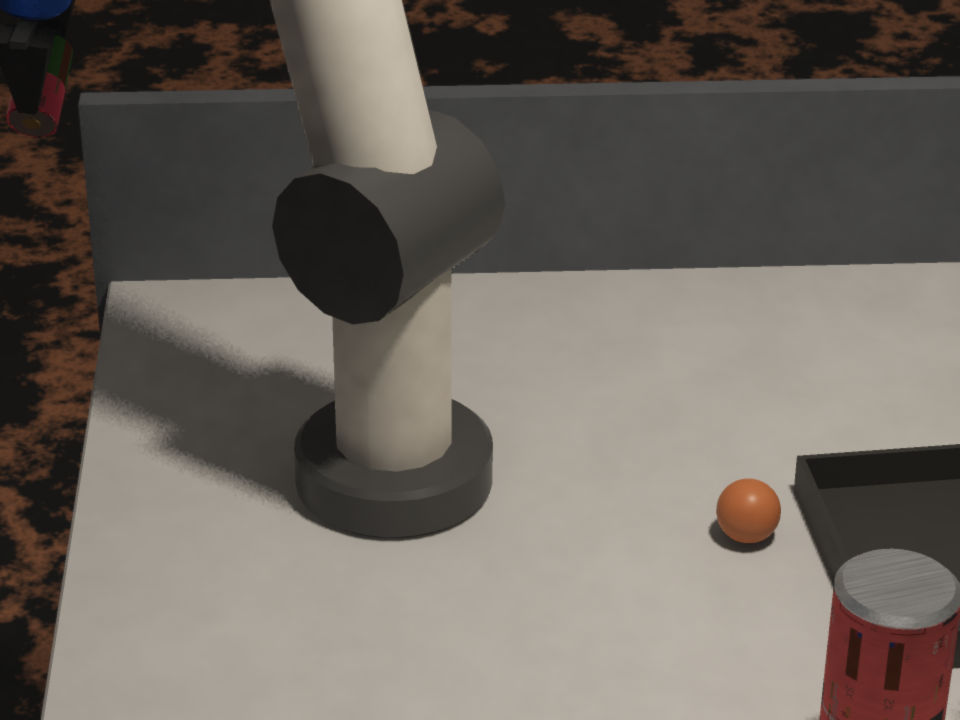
sensor-to-ball at (748,510) distance (m): 1.43
the ball at (748,510) measured width (m): 0.04
